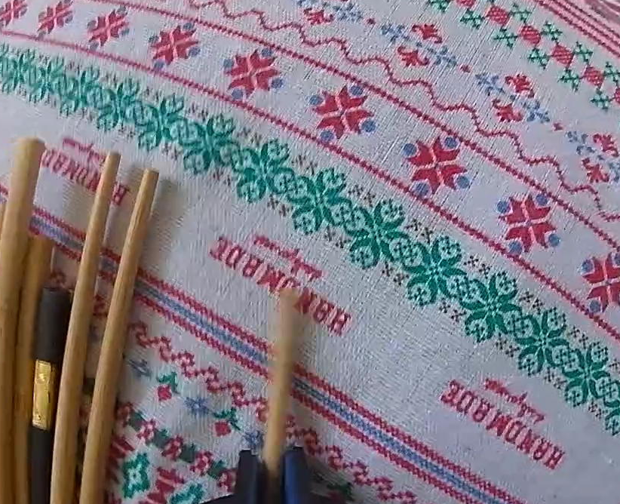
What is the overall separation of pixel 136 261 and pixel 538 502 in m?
0.133

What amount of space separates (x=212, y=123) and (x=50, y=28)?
8.5 cm

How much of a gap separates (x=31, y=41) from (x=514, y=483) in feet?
0.720

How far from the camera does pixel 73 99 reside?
0.135 meters

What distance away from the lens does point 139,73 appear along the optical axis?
0.134m

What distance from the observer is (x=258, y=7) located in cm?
13.3

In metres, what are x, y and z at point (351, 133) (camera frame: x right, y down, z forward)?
(0.011, -0.033, 0.124)

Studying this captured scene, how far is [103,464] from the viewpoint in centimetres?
11.6

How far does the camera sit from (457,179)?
0.120 metres

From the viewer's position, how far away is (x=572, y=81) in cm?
12.0

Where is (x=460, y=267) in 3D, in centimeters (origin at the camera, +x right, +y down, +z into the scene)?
(3.9, 0.3, 11.8)

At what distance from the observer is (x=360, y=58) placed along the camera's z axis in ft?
0.417

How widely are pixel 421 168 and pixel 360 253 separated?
29mm

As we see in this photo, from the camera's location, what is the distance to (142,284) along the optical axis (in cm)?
12.4

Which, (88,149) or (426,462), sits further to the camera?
(88,149)

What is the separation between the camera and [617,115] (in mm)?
118

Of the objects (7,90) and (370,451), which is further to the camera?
(7,90)

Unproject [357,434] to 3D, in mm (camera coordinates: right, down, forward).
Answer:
(13, 47, 113)

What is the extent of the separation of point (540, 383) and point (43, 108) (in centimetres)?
17.6

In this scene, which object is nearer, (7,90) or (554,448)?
(554,448)

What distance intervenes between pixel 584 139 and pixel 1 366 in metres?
0.184
